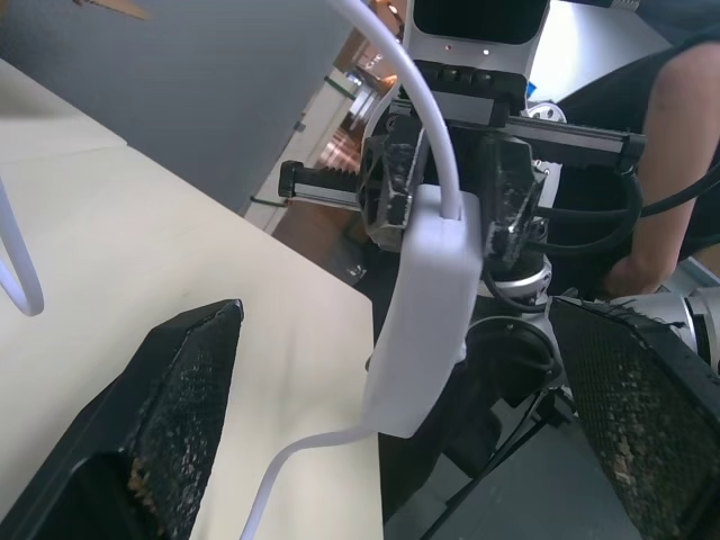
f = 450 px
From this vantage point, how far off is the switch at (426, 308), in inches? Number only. 3.3
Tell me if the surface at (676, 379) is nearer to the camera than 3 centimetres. no
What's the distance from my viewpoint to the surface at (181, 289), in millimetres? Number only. 380
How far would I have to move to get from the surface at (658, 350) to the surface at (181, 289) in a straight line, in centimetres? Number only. 37.0
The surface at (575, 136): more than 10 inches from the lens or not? no
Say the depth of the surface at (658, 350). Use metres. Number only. 0.068
